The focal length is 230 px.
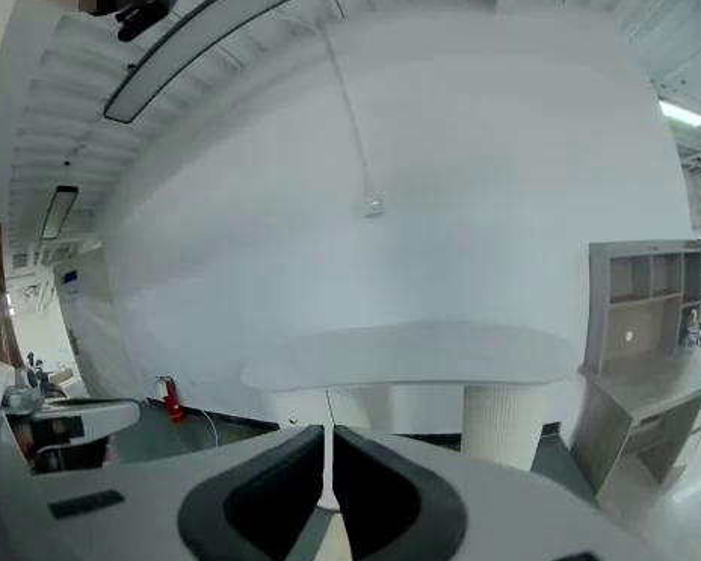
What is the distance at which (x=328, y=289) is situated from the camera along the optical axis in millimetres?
1152

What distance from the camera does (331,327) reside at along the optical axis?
117.1 cm

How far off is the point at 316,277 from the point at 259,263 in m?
0.370

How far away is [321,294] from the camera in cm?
116.6

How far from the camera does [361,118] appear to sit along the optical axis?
101.6 centimetres

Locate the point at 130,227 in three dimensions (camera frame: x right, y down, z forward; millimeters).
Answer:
(-2083, -582, 1627)

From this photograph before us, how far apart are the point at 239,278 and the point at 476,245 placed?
4.205 ft

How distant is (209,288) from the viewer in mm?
1385

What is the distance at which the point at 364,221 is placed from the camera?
3.505 feet

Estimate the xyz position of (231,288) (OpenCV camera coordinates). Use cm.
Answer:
(-74.6, 3.6, 132.7)

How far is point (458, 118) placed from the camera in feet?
2.954

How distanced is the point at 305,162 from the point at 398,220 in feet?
1.824

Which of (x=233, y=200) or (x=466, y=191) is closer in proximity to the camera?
(x=466, y=191)

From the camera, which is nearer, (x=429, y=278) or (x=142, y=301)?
(x=429, y=278)

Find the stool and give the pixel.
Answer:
[322,558]

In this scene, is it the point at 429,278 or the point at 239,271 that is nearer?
the point at 429,278

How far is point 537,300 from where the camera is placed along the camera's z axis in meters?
0.889

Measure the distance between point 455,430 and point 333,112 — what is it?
70.36 inches
